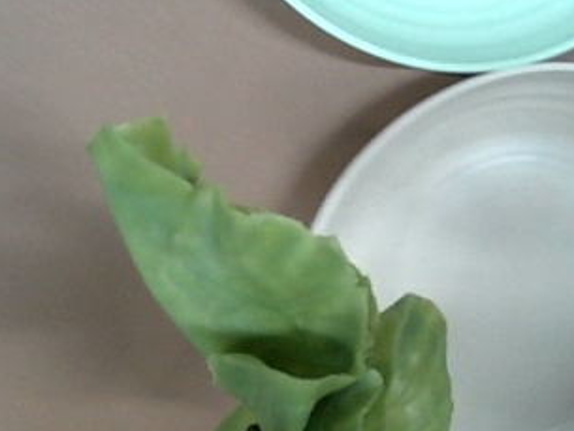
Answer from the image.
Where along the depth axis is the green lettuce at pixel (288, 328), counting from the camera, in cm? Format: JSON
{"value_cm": 15.4}
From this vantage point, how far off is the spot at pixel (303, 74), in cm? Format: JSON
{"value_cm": 27.9}
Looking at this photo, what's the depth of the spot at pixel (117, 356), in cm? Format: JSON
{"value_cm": 30.2}
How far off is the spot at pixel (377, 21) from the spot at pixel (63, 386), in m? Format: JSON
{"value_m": 0.191}
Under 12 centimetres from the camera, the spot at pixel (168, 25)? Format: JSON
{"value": false}
